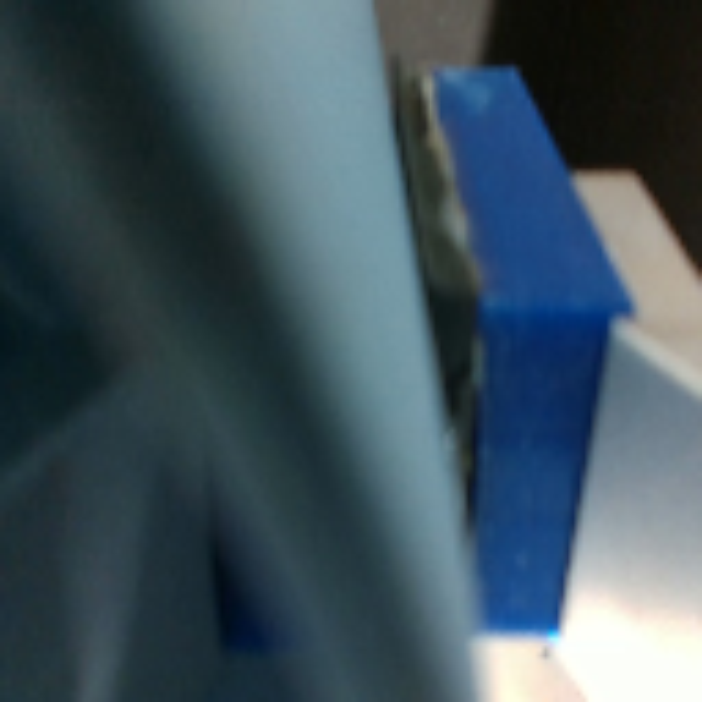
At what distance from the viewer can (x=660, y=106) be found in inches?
26.64

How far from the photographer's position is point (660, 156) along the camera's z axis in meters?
0.687

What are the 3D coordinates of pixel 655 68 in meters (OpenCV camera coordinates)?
(0.297, -0.206, 0.669)

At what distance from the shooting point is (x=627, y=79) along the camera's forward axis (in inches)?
26.23

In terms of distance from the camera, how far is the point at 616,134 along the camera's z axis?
2.212 feet

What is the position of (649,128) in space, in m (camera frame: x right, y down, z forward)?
(0.296, -0.164, 0.679)

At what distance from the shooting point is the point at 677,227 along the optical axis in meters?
0.704

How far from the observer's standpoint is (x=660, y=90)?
0.674 m

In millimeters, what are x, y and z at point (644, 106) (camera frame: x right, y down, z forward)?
(289, -179, 674)

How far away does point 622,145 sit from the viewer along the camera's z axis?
2.223 ft

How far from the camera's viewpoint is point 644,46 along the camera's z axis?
2.176 feet

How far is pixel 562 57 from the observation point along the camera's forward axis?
2.134 feet
